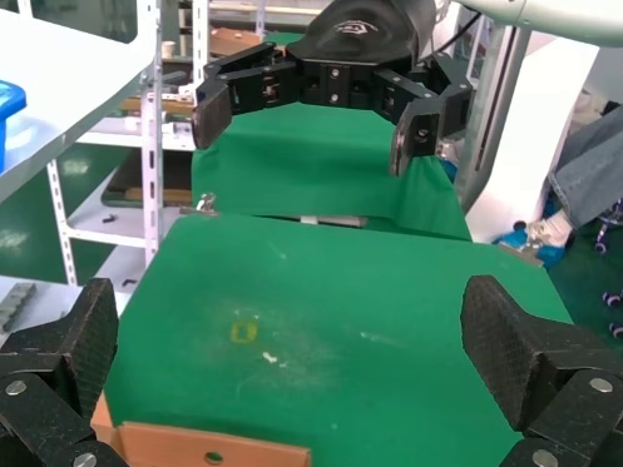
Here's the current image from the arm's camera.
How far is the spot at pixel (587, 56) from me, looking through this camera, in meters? 1.644 m
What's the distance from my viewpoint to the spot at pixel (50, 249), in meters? 1.917 m
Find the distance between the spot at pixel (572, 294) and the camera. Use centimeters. 223.8 cm
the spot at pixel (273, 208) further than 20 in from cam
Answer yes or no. Yes
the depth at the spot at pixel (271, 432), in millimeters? 551 mm
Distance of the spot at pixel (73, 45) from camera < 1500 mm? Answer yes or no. Yes
